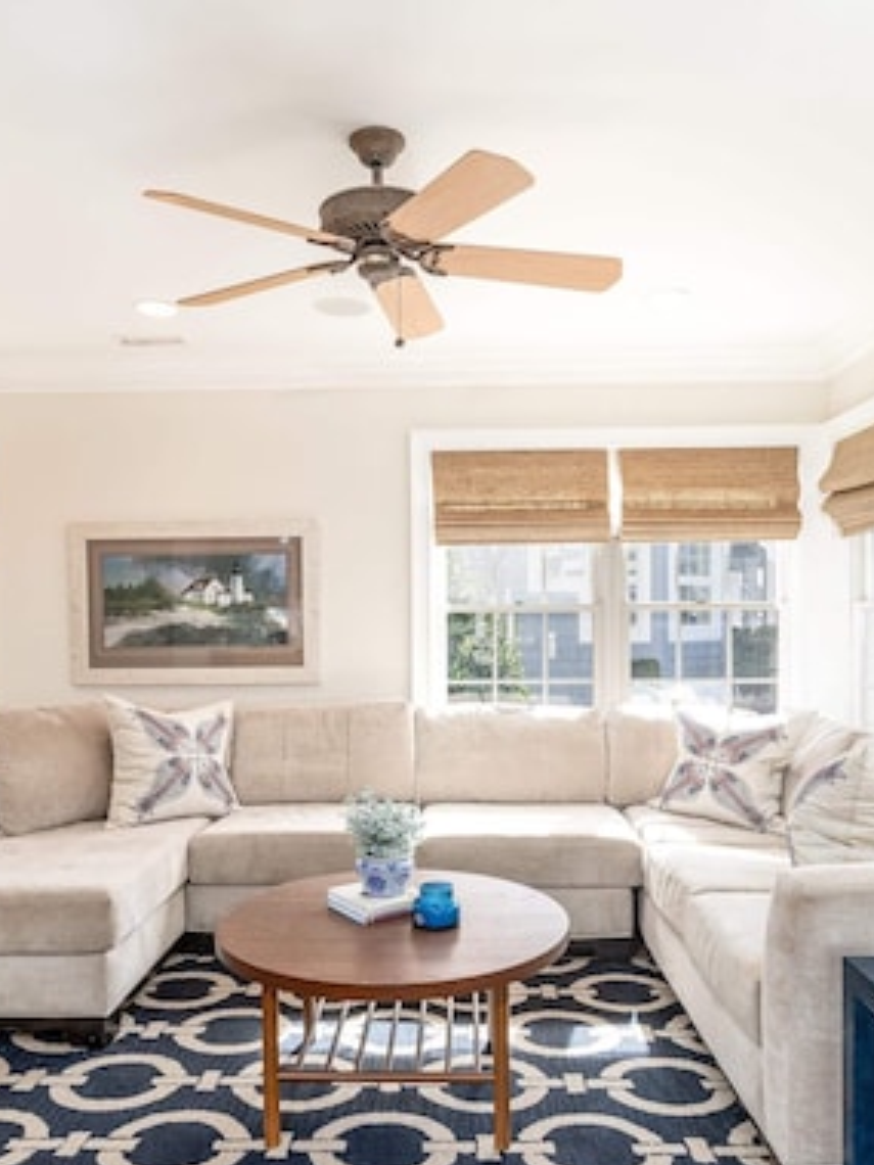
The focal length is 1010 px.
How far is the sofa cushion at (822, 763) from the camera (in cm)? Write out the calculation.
Endpoints: (844, 723), (783, 814)
Real size ≈ 40.4 cm
Size in pixels = √((844 − 783)² + (814 − 723)²) = 110 px
Distance from the camera = focal length × real size ÷ size in pixels = 1010 × 40.4 ÷ 110 = 370.9 cm
